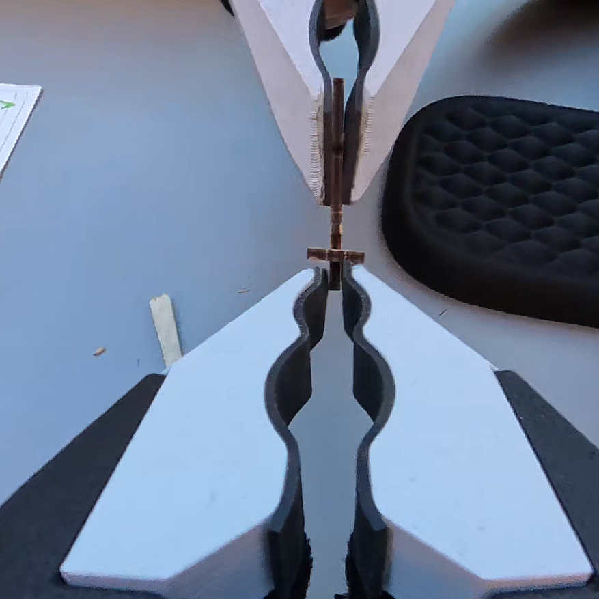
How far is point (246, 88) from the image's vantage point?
1.041 feet

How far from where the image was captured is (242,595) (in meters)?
0.071

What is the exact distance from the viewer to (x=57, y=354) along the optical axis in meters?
0.225

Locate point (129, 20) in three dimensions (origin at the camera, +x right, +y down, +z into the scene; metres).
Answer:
(-0.101, -0.169, 0.351)

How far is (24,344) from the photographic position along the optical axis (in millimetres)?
228

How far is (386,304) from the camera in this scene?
0.371 feet

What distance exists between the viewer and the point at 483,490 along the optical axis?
0.072 metres

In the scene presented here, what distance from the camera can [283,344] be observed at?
0.337ft

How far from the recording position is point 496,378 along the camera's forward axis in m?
0.092

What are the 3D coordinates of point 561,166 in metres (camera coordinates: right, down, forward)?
(0.127, -0.064, 0.259)

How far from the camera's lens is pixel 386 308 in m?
0.112
